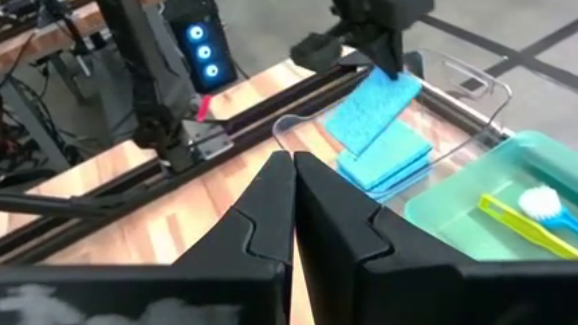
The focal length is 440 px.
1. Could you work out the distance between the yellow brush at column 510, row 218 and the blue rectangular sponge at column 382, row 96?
Straight line: 19 centimeters.
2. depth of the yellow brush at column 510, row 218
Roughly 47 centimeters.
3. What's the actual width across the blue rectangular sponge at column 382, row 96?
Maybe 6 centimeters.
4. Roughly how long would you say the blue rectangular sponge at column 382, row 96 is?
Roughly 12 centimeters.
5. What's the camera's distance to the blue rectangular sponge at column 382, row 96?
52 centimeters from the camera.
